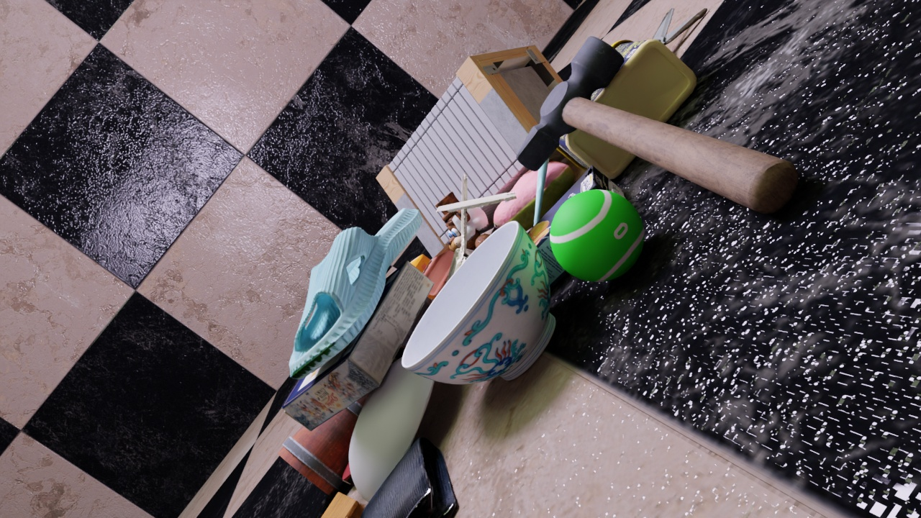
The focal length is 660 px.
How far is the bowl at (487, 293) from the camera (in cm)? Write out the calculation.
Edges: (523, 228), (409, 371)
Real size ≈ 14.5 cm
Size in the image = √((523 - 409)² + (371 - 228)²) = 183 px
Distance from the camera = focal length × real size / size in the image = 660 × 14.5 / 183 = 52.3 cm
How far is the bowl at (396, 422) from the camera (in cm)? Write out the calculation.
Edges: (429, 379), (360, 495)
Real size ≈ 12.7 cm
Size in the image = √((429 - 360)² + (495 - 379)²) = 135 px
Distance from the camera = focal length × real size / size in the image = 660 × 12.7 / 135 = 62.1 cm
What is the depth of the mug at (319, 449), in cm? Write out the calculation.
Edges: (333, 416), (332, 494)
Real size ≈ 9.1 cm
Size in the image = √((333 - 332)² + (494 - 416)²) = 78 px
Distance from the camera = focal length × real size / size in the image = 660 × 9.1 / 78 = 77.0 cm
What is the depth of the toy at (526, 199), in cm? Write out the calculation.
Edges: (558, 161), (497, 227)
Real size ≈ 10.5 cm
Size in the image = √((558 - 497)² + (227 - 161)²) = 90 px
Distance from the camera = focal length × real size / size in the image = 660 × 10.5 / 90 = 77.0 cm
